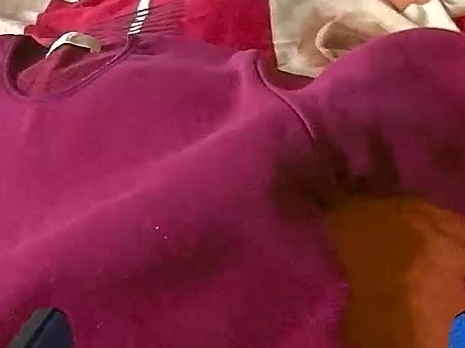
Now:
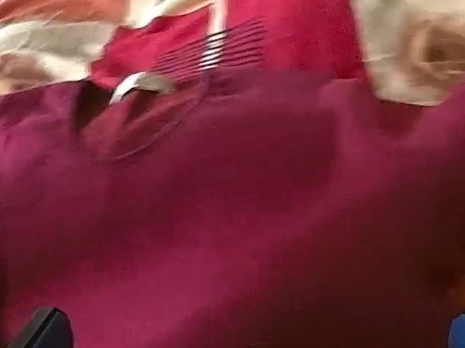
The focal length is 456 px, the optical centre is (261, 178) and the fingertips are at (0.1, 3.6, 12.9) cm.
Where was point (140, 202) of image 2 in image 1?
[63, 132]
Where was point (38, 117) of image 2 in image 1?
out of view
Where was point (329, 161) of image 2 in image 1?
[228, 111]
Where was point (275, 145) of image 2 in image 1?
[183, 94]
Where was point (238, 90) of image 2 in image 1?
[156, 51]
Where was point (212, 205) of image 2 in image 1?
[125, 137]
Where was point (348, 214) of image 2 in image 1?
[238, 147]
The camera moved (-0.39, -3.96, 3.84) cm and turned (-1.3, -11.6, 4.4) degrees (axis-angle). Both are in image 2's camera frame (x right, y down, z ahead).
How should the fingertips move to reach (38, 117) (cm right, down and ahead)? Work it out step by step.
Match in image 1: out of view, so can't triangulate
Depth by eye: about 30.1 cm
Right of the camera: about -16.2 cm
Down from the camera: about -4.4 cm
From the fingertips = (right, down, depth) - fingertips = (-16.2, -4.4, 30.1) - (0.1, 3.6, 12.9) = (-16.3, -8.0, 17.2) cm
Would closing now pinch that exact spot? no
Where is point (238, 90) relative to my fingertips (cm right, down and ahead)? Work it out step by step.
Match in image 1: (156, 51)
Lens distortion: too large to triangulate
Depth by eye: about 29.8 cm
Right of the camera: about -1.6 cm
Down from the camera: about -5.9 cm
From the fingertips = (right, down, depth) - fingertips = (-1.6, -5.9, 29.8) - (0.1, 3.6, 12.9) = (-1.7, -9.5, 16.9) cm
Would closing now pinch that exact spot? no
